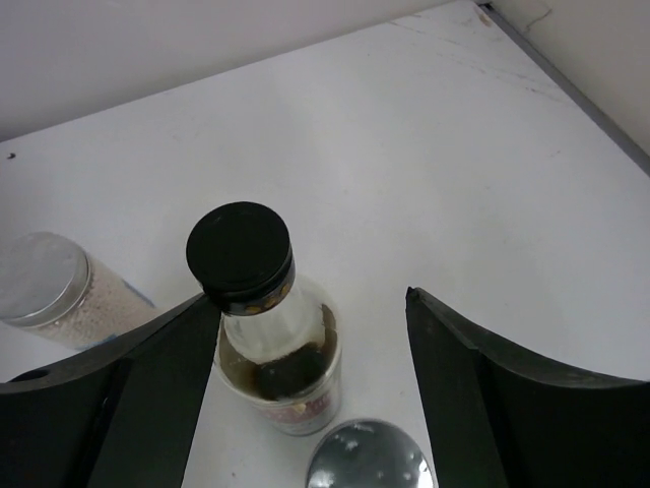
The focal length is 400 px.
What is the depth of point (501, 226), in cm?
39.6
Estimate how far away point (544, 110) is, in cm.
46.5
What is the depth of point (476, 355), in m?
0.085
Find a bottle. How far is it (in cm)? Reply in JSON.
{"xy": [240, 254], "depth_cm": 12.4}
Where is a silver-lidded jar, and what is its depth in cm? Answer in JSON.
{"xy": [59, 295], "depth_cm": 22.9}
